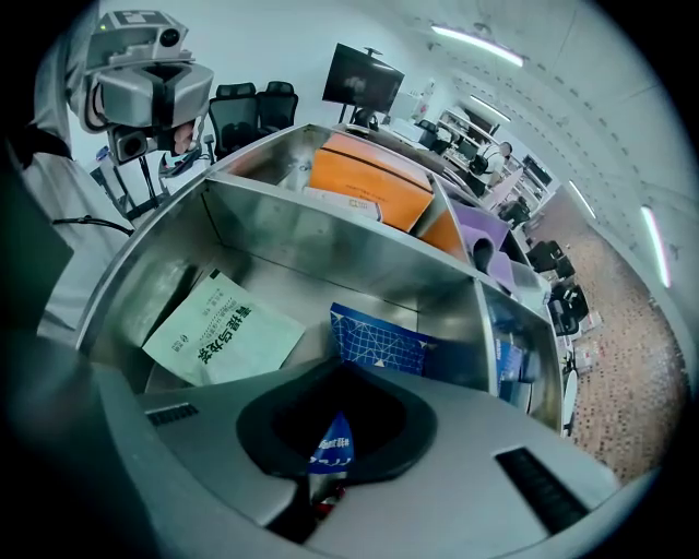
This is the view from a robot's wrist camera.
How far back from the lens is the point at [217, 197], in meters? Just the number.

0.096

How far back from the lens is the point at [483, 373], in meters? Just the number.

0.079

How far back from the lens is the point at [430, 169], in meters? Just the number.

0.458

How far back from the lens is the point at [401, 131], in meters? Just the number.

2.039

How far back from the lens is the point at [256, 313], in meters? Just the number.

0.121

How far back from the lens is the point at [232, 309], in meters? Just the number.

0.115

